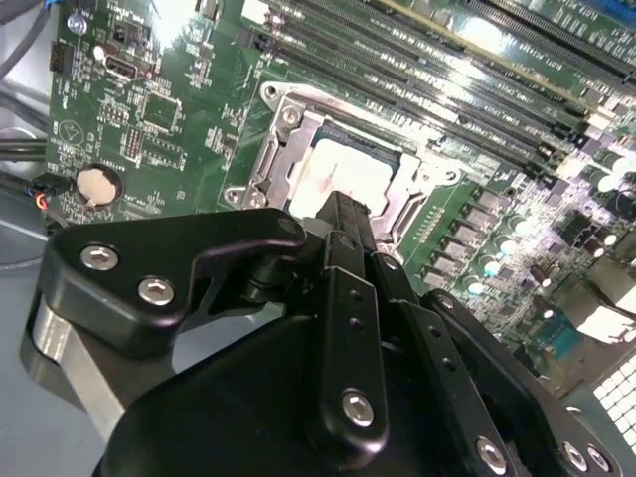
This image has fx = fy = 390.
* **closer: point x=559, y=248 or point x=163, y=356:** point x=163, y=356
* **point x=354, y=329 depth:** 80 mm
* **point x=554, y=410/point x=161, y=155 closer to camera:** point x=554, y=410
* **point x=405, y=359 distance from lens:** 90 mm
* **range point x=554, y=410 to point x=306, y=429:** 62 mm
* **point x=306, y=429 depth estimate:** 62 mm
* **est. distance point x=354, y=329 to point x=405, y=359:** 19 mm
